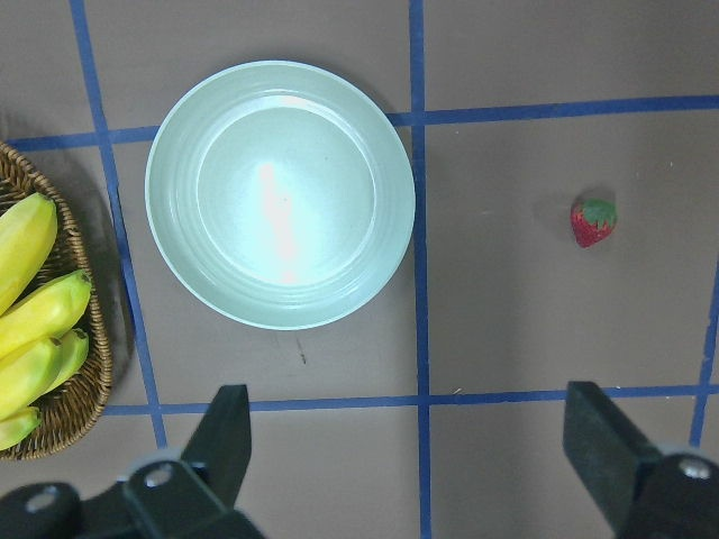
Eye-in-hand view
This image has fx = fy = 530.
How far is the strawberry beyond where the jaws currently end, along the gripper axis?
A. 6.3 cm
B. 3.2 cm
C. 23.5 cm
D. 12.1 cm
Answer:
C. 23.5 cm
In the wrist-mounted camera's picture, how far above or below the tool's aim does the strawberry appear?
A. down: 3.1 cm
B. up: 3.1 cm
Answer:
B. up: 3.1 cm
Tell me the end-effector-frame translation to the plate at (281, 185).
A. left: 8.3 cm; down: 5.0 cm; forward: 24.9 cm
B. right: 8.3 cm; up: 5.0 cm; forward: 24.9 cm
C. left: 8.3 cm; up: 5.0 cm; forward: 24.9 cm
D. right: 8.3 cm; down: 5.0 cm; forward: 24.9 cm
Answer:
C. left: 8.3 cm; up: 5.0 cm; forward: 24.9 cm
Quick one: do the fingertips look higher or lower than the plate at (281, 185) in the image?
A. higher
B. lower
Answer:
B. lower
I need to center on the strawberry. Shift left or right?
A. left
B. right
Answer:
B. right
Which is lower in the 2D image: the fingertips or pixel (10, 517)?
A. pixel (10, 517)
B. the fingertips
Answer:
A. pixel (10, 517)
